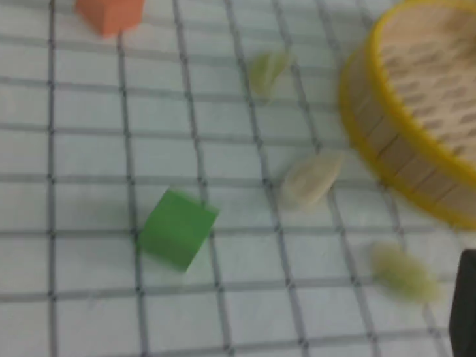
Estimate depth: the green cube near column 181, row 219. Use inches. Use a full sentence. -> The green cube near column 181, row 219 has a depth from the camera of 13.4 in.
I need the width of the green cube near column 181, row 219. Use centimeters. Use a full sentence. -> The green cube near column 181, row 219 is approximately 3.5 cm in width.
